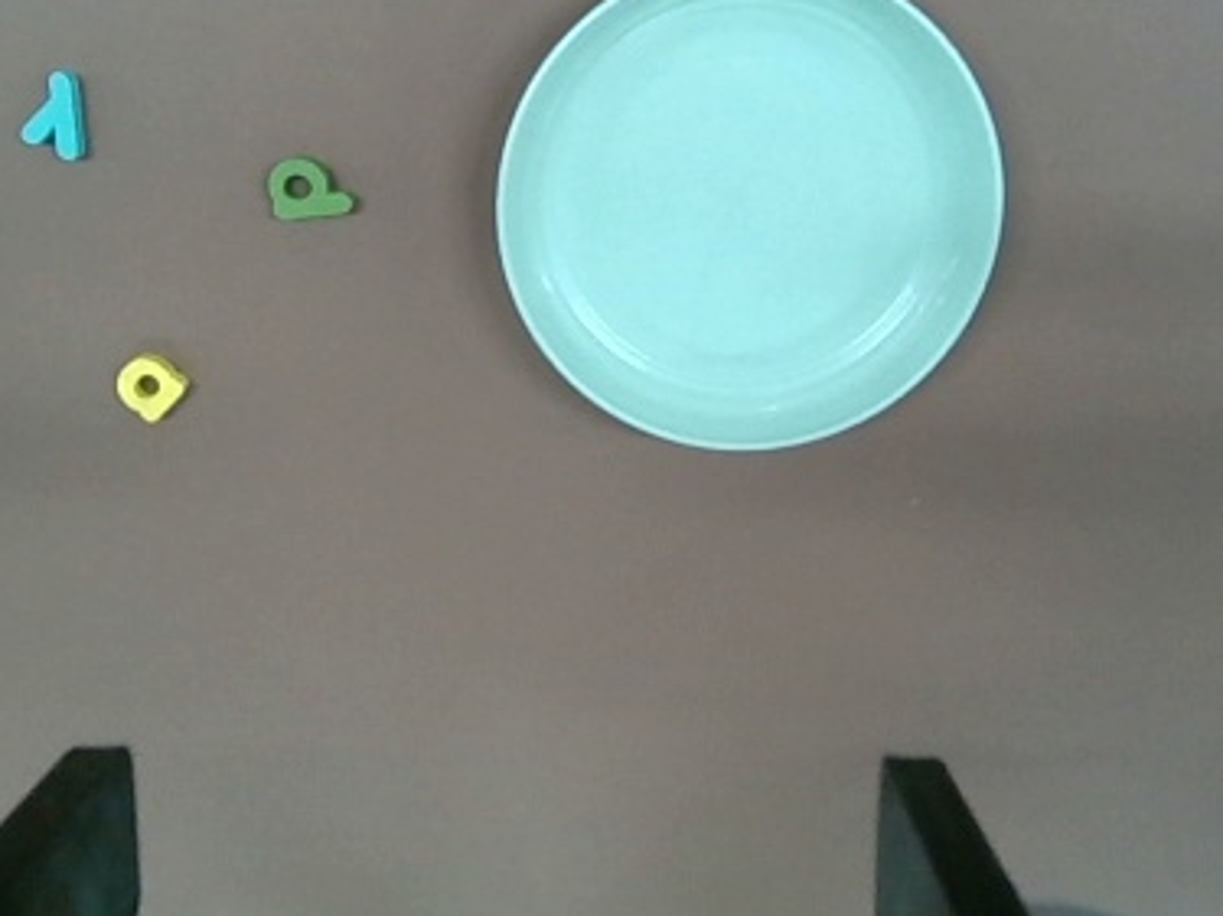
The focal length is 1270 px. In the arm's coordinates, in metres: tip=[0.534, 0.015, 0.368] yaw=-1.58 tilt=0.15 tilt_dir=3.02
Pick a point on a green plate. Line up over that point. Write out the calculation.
Green plate: at (748, 200)
Spot straight below the gripper: (579, 236)
Offset right in the image ≈ 0.069 m
Offset up in the image ≈ 0.014 m
Image right, in the arm's axes = (cos(yaw), sin(yaw)) = (cos(-1.58), sin(-1.58)) = (-0.009, -1.000)
Image up, in the arm's axes = (-sin(yaw), cos(yaw)) = (1.000, -0.009)
Move = offset right * image right + offset up * image up = 0.069 * (-0.009, -1.000) + 0.014 * (1.000, -0.009) = (0.013, -0.069) m
Goal = tip + move = (0.534, 0.015) + (0.013, -0.069) = (0.547, -0.054) m
Distance to move = sqrt(0.013^2 + (-0.069)^2) = 0.070 m
Already lined up (within 0.02 m)? 0.070 >= 0.02, so no
